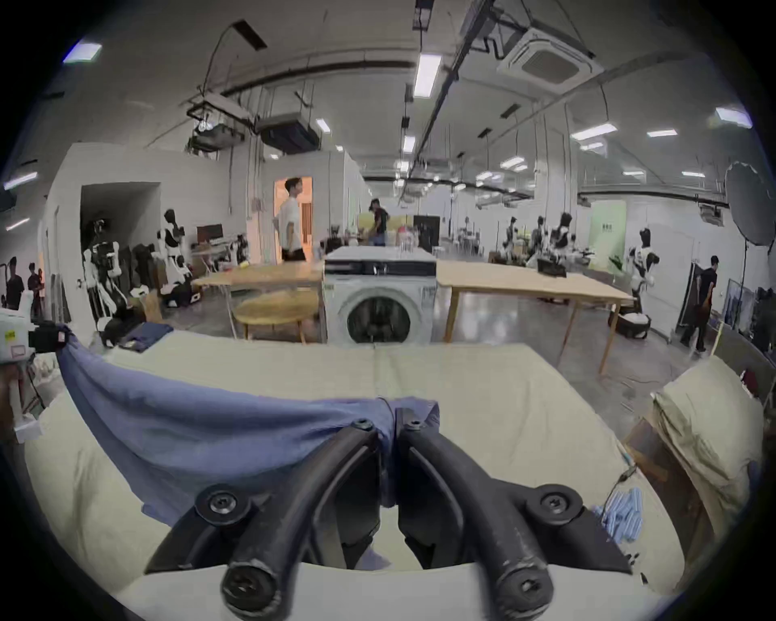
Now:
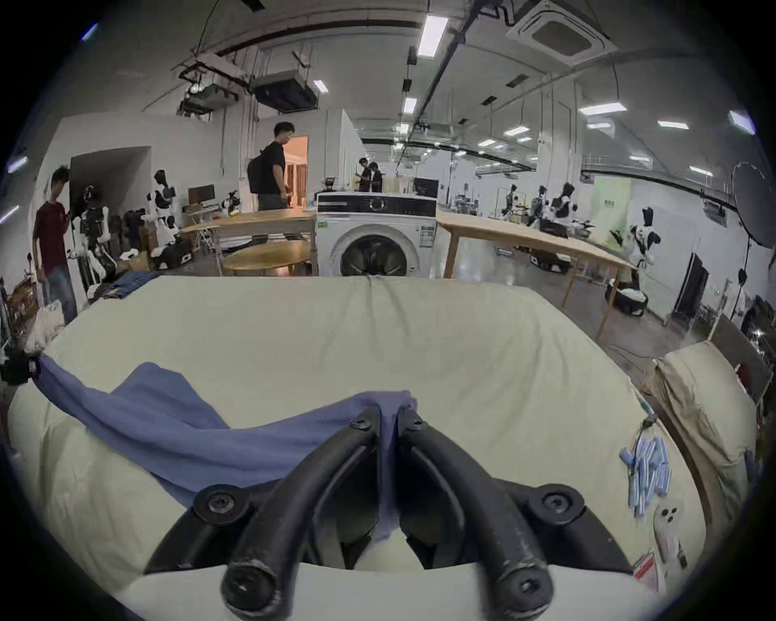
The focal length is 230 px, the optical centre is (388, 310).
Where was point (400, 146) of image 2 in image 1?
[401, 182]
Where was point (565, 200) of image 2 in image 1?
[564, 231]
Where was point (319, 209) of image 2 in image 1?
[326, 271]
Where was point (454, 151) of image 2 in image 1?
[453, 184]
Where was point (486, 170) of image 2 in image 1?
[486, 201]
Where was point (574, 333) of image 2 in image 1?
[564, 391]
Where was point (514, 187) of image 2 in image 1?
[514, 219]
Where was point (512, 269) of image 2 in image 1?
[515, 304]
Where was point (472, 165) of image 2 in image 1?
[472, 197]
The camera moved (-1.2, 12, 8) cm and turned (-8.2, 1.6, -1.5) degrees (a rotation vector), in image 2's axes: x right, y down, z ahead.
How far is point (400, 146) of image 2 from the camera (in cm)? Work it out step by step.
Match in image 1: (401, 182)
Lens distortion: too large to triangulate
Depth by eye ≈ 605.2 cm
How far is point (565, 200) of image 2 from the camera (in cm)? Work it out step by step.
Match in image 1: (564, 231)
Lens distortion: too large to triangulate
Depth by eye ≈ 267.0 cm
